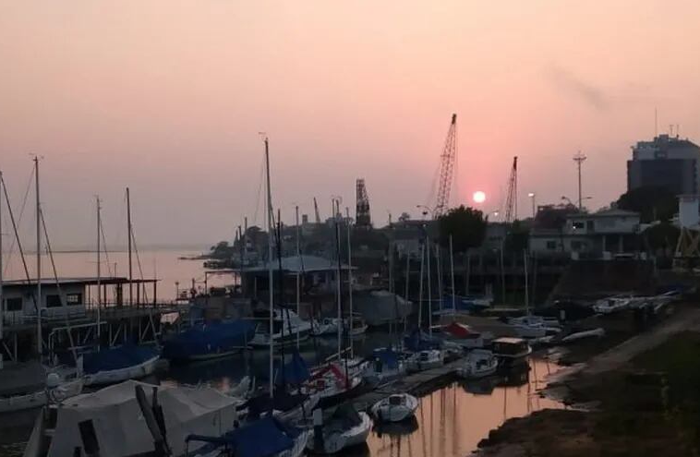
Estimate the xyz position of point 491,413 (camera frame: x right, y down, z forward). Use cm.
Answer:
(641, 835, 3909)

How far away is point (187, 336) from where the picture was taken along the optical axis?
55.0 m

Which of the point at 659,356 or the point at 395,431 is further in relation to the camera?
the point at 659,356

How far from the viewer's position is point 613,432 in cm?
3072

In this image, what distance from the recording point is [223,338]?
56.5 metres

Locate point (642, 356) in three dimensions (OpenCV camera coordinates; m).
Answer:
(16.52, 7.26, 48.83)

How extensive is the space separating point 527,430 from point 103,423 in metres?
18.6

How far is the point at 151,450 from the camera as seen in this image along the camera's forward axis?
57.1 ft

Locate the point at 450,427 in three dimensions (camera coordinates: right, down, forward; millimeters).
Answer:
(4136, 8236, 35719)

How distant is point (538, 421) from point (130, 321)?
34.4 m

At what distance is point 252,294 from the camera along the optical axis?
253 ft

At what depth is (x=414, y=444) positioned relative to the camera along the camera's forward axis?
108 feet

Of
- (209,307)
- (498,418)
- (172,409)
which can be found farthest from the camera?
(209,307)

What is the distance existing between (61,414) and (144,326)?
140ft

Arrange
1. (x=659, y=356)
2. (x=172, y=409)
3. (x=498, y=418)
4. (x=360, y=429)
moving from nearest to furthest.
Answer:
(x=172, y=409) → (x=360, y=429) → (x=498, y=418) → (x=659, y=356)

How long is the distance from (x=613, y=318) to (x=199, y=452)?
5159 cm

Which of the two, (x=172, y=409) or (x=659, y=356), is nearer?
(x=172, y=409)

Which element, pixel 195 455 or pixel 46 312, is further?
pixel 46 312

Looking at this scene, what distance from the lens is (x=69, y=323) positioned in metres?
52.7

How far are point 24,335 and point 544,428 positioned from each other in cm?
3178

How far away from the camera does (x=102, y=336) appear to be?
5662cm

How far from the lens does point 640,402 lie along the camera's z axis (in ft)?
119

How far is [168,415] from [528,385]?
29.5 m
